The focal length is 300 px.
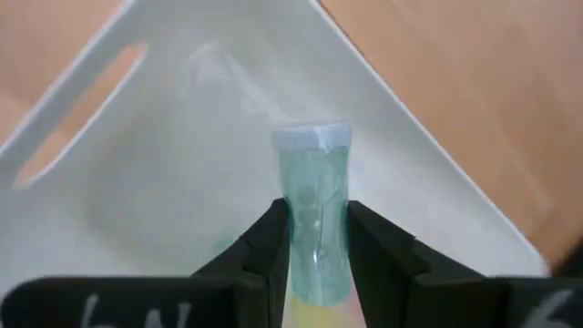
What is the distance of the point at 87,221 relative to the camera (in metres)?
0.150

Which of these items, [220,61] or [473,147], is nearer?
[220,61]

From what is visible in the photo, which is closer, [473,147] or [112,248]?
[112,248]

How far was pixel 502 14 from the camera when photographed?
19.0 centimetres

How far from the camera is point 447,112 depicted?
0.194m

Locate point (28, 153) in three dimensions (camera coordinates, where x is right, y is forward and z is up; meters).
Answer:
(-0.123, 0.138, 0.004)

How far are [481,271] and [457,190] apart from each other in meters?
0.077

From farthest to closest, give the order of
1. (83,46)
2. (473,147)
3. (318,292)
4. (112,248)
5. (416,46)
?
(473,147) → (416,46) → (112,248) → (83,46) → (318,292)

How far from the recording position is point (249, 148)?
16.2 cm

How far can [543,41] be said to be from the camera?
202 millimetres

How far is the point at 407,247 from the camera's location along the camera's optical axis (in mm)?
71

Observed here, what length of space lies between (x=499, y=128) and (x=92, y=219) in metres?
0.261

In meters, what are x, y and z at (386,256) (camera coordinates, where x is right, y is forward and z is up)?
(0.022, 0.069, -0.022)

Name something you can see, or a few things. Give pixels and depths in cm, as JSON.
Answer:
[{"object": "teal bottle", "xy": [314, 200], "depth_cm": 9.9}]

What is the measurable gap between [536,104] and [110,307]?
27.3 centimetres

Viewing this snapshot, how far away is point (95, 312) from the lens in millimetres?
35

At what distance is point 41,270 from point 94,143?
0.233 feet

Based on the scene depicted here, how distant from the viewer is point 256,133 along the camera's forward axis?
162 mm
